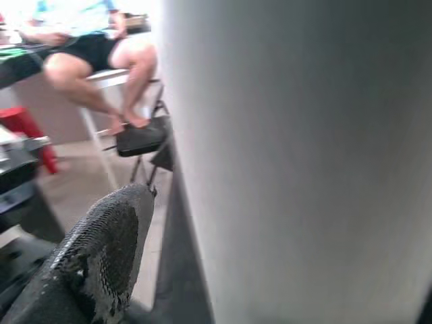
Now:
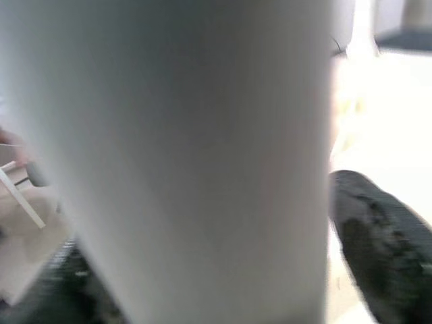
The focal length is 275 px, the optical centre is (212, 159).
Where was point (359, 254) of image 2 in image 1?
out of view
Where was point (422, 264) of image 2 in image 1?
out of view
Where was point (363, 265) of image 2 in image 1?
out of view
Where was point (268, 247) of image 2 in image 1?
out of view
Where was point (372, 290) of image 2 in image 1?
out of view
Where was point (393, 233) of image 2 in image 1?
out of view
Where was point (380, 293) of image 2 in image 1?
out of view
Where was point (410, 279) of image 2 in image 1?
out of view
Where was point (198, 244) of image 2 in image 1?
out of view
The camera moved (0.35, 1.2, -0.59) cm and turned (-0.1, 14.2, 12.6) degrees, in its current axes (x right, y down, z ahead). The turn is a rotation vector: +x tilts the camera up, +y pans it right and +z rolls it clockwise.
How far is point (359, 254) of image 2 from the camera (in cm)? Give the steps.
Same point in image 1: out of view, so can't triangulate
Depth ≈ 6.5 cm
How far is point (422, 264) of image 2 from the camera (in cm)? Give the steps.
Same point in image 1: out of view, so can't triangulate
Depth ≈ 5.4 cm
